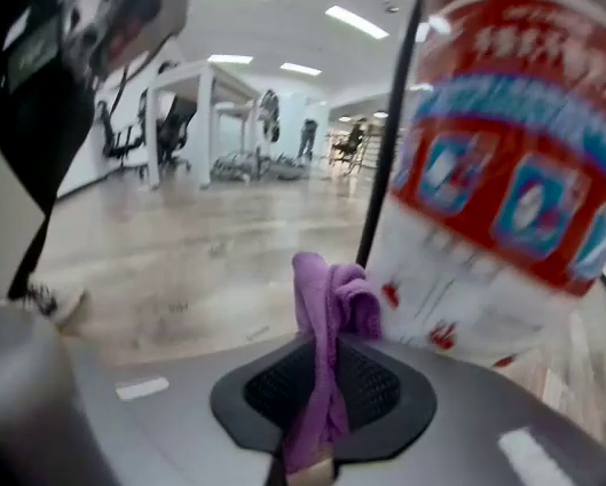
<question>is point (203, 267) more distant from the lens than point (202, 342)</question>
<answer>Yes</answer>
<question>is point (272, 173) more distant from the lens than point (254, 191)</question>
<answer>Yes</answer>
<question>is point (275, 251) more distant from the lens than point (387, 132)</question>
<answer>Yes</answer>
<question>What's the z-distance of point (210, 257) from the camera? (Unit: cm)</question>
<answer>41.2cm</answer>
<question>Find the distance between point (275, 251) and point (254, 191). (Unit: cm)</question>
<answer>63.2cm</answer>
